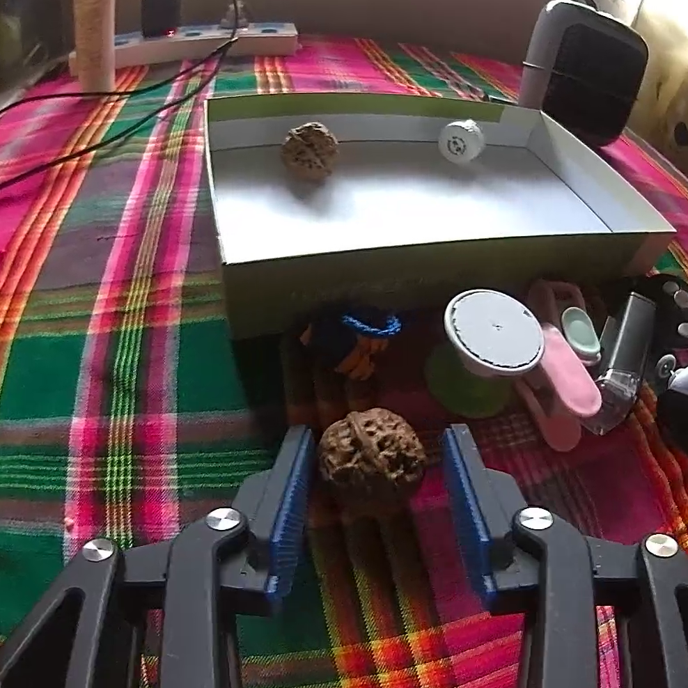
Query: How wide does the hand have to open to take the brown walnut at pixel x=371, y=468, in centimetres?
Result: 2.6 centimetres
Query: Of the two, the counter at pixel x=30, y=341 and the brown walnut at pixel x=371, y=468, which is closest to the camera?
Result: the brown walnut
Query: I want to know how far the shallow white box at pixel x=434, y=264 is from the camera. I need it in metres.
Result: 0.151 metres
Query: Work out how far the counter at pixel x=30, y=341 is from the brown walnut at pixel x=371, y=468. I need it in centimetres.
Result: 14.0 centimetres
